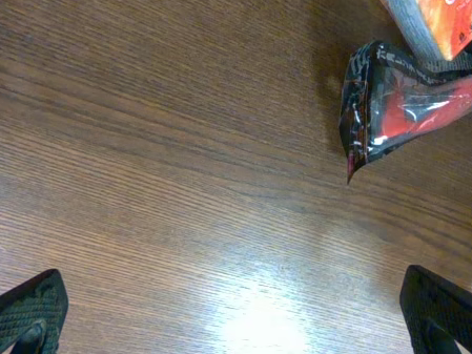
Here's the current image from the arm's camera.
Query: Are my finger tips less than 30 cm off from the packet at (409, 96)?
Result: Yes.
